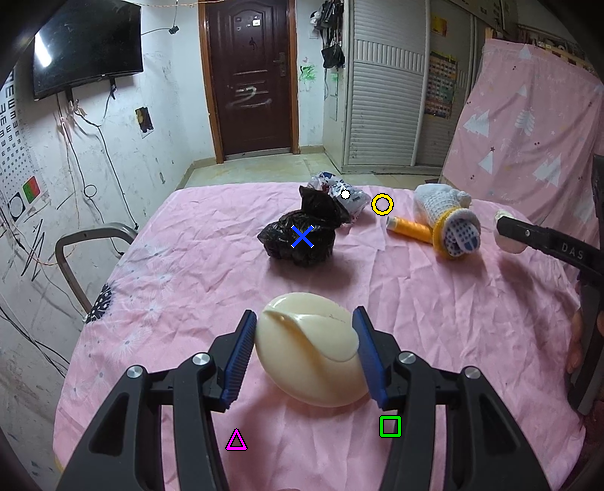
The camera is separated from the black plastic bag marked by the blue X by 16.8 cm.
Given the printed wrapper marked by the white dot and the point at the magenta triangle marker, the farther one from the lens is the printed wrapper marked by the white dot.
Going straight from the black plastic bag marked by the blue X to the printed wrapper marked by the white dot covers 9.0 cm.
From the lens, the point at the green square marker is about 9.9 cm away.
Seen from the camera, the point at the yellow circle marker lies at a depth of 25.7 cm.
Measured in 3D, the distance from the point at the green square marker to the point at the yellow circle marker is 22.7 cm.
